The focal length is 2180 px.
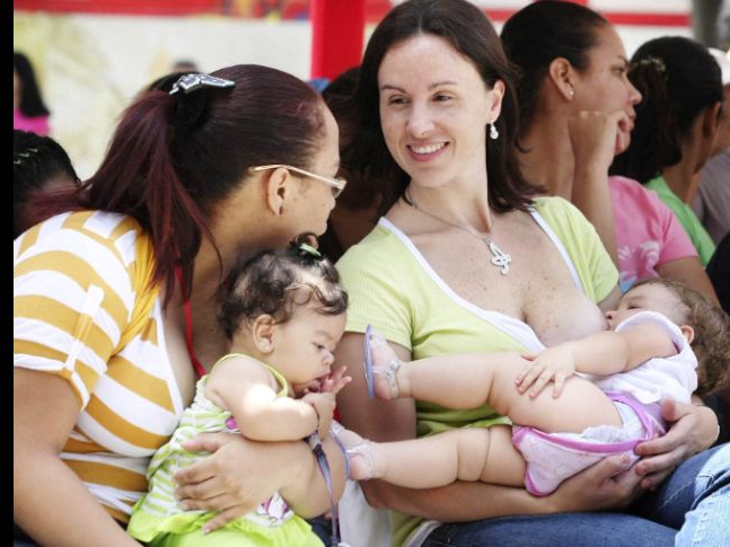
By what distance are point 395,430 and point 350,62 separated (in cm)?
387

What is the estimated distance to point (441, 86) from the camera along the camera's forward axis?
4769mm

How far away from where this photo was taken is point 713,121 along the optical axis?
774 centimetres

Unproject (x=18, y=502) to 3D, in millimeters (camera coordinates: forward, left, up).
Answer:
(3415, 543, -359)

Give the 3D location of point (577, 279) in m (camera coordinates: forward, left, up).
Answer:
(5.11, -0.50, -0.01)

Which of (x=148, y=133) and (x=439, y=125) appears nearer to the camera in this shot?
(x=148, y=133)

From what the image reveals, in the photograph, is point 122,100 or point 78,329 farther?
point 122,100

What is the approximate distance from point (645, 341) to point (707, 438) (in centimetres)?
26

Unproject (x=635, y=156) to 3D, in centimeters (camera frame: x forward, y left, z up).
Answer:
(760, -95, 41)

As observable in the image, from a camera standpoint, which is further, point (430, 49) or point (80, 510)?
point (430, 49)

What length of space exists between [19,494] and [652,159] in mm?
4510

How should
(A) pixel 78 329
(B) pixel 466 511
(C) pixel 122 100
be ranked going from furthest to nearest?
(C) pixel 122 100 > (B) pixel 466 511 > (A) pixel 78 329

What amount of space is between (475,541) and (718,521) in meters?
0.54

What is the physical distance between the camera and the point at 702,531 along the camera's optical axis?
3.91 m

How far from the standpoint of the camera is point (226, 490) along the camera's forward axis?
144 inches

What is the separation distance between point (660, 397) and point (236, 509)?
46.9 inches

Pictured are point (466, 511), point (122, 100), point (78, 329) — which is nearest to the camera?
point (78, 329)

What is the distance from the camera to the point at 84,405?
351 centimetres

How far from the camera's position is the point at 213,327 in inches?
164

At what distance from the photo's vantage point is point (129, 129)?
3946 millimetres

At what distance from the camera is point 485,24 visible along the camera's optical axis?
16.3 ft

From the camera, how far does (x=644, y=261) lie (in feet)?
21.1

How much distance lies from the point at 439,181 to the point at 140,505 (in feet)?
4.33
